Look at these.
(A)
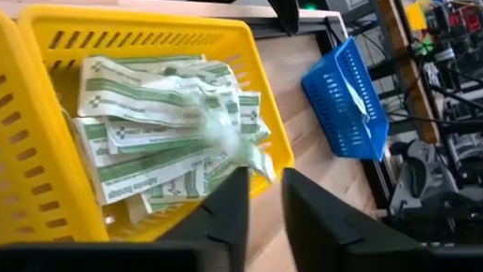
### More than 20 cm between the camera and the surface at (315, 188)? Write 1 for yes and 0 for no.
0

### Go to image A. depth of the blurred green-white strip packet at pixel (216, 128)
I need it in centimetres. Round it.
17 cm

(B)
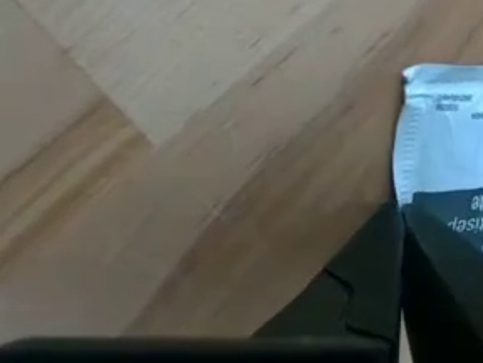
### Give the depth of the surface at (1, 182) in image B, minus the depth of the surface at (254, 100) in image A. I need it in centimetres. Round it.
-13 cm

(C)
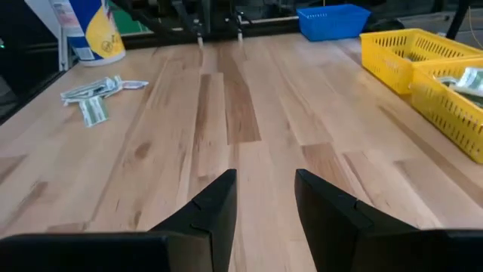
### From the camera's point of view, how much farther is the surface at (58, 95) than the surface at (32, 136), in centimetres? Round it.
10 cm

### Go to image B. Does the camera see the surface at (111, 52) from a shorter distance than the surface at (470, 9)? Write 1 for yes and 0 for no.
1

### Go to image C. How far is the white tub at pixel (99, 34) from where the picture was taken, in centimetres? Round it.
53 cm

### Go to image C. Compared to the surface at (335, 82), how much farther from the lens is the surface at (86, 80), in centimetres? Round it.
8 cm

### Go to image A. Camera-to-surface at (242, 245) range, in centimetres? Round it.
7 cm

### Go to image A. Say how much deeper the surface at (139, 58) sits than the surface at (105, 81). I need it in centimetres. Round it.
2 cm

